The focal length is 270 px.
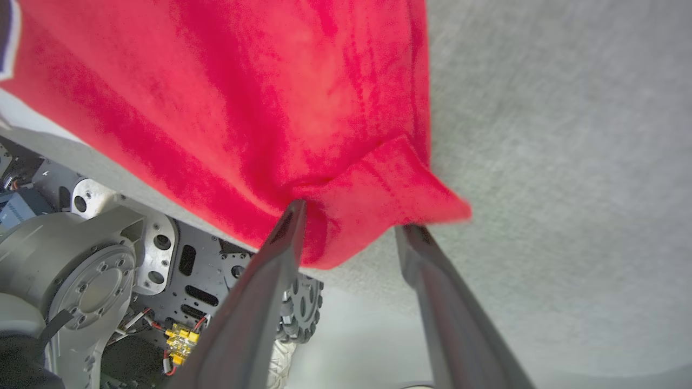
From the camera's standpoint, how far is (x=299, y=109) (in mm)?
99

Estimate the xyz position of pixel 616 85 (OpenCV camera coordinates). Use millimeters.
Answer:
(88, -34, 81)

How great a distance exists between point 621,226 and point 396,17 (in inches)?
4.61

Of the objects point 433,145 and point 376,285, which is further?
point 376,285

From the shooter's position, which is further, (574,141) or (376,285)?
(376,285)

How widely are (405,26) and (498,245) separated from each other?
9.4 centimetres

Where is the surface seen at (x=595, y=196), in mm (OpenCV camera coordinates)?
(96, 3, 97)

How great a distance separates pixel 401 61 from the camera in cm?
8.6

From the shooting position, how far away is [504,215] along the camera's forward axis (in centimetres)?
10.5

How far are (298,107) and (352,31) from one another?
0.03 meters

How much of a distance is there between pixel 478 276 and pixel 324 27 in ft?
0.40

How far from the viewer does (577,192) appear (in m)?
0.10

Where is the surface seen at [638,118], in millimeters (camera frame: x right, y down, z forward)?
(99, -24, 83)

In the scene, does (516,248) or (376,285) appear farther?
(376,285)

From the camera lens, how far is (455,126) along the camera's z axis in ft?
0.31

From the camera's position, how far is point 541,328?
13.0 cm

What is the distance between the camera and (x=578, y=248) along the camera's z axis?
107 mm

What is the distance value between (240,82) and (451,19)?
0.08 meters

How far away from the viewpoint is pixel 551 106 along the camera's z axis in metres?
0.09

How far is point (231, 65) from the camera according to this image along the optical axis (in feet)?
0.32
